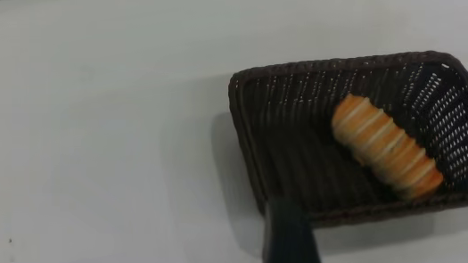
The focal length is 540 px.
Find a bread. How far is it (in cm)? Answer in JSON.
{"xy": [385, 148], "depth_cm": 64.1}
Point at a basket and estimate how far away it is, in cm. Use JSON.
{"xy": [241, 132], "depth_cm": 58.7}
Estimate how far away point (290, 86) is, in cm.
66.2
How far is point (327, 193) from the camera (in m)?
0.654
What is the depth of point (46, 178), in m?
0.642
